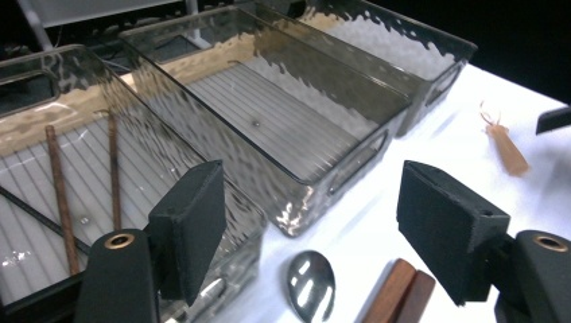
**Distance of the point at x=194, y=175 from the lens?
1: 9 centimetres
2: 5 centimetres**
1

**Distance of the steel spoon at pixel x=310, y=283 from the lens?
1: 7 centimetres
2: 4 centimetres
3: 12 centimetres
4: 21 centimetres**
4

**Distance of the point at x=187, y=50 from the lens?
1: 36 centimetres
2: 23 centimetres**
1

